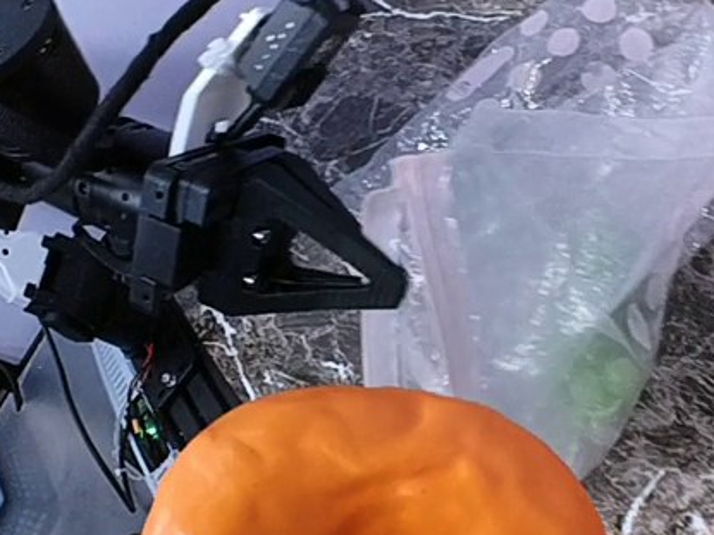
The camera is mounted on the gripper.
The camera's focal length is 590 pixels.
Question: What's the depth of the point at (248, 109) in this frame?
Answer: about 23.8 centimeters

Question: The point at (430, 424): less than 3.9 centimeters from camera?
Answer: no

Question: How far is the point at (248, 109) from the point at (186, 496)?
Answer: about 19.0 centimeters

